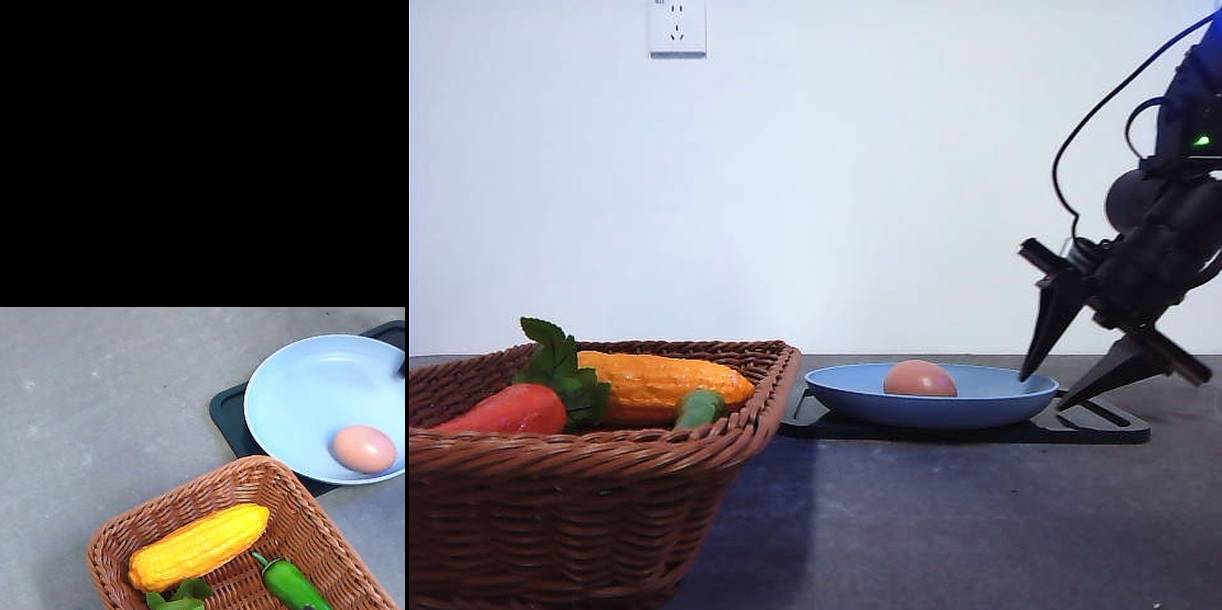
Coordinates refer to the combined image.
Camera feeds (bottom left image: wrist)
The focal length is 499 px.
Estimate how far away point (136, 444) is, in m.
0.570
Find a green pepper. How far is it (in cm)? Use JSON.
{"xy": [297, 588], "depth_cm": 41.9}
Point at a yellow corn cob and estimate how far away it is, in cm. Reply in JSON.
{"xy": [198, 547], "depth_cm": 43.0}
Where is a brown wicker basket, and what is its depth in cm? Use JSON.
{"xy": [107, 569], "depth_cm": 42.5}
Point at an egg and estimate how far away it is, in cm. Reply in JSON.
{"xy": [363, 448], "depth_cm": 48.5}
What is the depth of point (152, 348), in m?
0.647
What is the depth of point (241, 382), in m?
0.605
